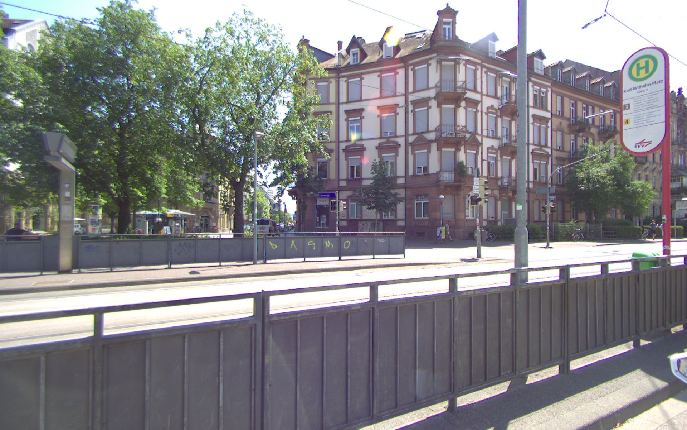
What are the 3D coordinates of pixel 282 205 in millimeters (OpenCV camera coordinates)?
(-5351, -954, 29751)

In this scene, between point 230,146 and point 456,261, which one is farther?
point 230,146

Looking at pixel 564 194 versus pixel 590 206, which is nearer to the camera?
pixel 590 206

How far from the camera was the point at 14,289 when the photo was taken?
723 centimetres

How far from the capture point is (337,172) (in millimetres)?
34368

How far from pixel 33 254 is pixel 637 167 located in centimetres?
6085

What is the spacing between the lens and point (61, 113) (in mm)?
15682

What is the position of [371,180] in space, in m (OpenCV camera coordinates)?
(1.96, -2.79, 27.74)

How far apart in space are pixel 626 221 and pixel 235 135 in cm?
4474

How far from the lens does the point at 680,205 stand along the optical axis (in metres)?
43.9

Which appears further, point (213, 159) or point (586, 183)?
point (586, 183)

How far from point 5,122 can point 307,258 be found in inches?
573

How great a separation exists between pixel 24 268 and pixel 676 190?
67.4 metres

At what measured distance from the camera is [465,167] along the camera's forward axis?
102 feet

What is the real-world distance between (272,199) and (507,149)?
23703mm

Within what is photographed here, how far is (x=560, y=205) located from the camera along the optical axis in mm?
38213

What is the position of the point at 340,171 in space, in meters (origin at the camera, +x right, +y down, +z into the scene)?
(-0.59, -4.33, 34.33)

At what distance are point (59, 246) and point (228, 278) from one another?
451 cm

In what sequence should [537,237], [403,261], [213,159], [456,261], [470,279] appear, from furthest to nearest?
[537,237] > [213,159] > [456,261] > [403,261] > [470,279]

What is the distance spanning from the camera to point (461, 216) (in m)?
30.5

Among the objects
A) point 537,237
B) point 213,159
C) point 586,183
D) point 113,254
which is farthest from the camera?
point 586,183

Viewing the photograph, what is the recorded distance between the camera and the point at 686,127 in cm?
5557

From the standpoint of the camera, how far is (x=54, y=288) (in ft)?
24.6
